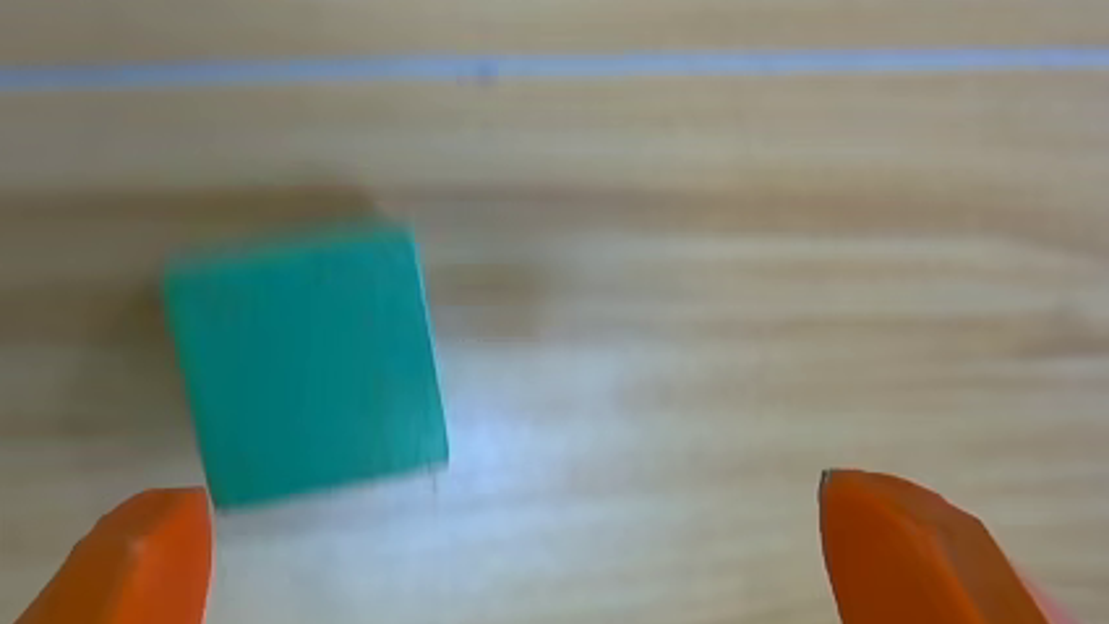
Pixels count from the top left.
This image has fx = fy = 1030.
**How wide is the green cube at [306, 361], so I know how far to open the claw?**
Something like 4.0cm.

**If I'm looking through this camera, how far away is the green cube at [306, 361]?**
About 16.4cm.

